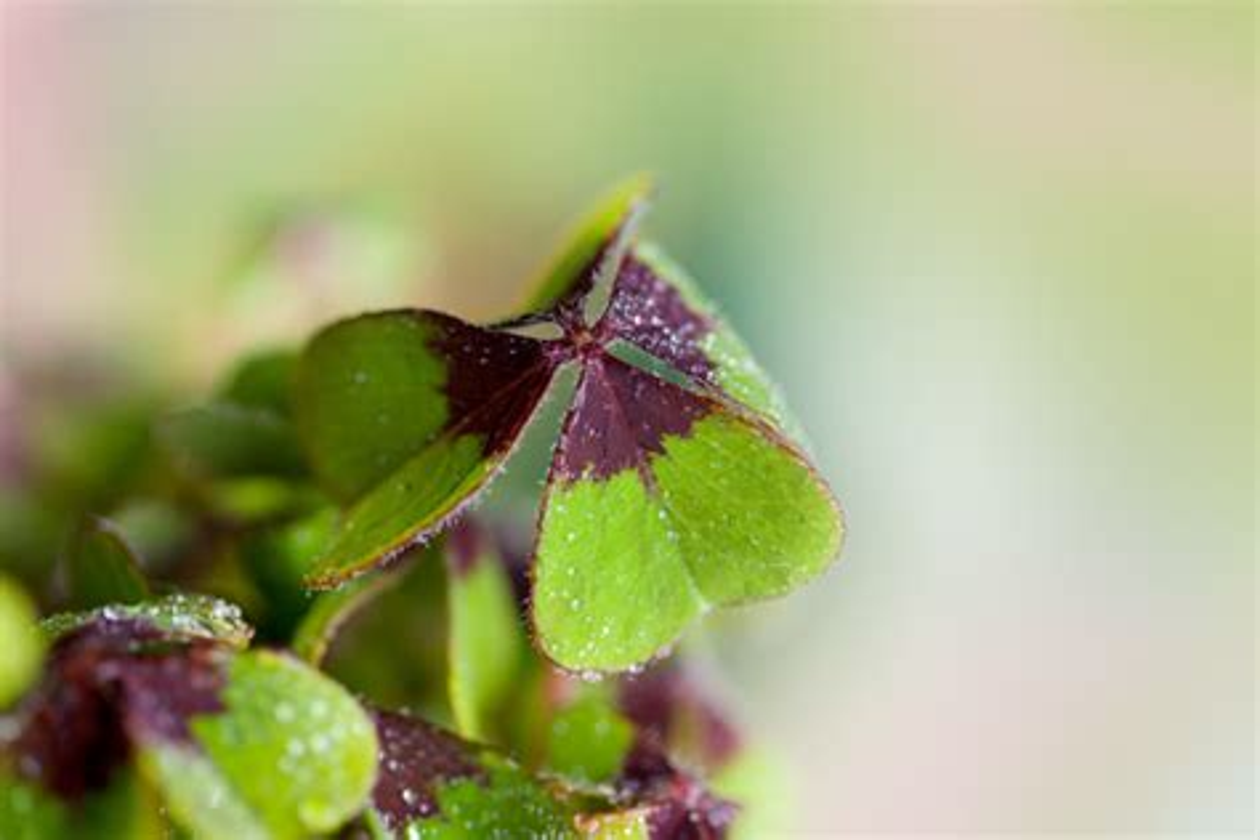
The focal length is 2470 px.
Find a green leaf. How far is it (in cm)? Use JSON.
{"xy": [665, 519], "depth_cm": 15.3}
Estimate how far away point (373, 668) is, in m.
0.17
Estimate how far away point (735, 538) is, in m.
0.15
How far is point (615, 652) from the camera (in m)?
0.14
